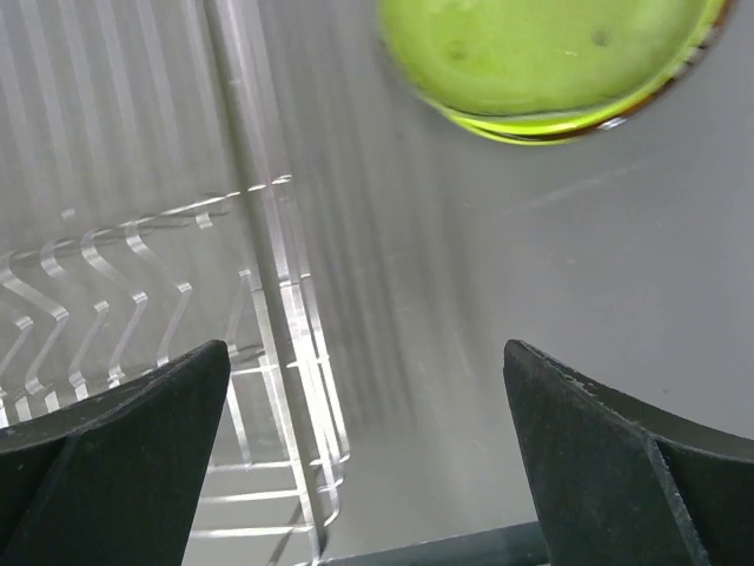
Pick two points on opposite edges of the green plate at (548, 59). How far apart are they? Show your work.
Actual span ~ 12.3 cm
Edges: (403, 72), (680, 72)
Span in the image = 680 - 403 = 277 px
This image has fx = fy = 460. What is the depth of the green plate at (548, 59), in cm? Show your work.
Depth = focal length * actual span / span in the image = 460 * 12.3 / 277 = 20.4 cm
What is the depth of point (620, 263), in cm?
25.3
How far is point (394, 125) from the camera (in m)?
0.278
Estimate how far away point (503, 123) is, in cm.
21.6
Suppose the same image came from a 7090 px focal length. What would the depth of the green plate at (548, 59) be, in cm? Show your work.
Depth = focal length * actual span / span in the image = 7090 * 12.3 / 277 = 314.8 cm
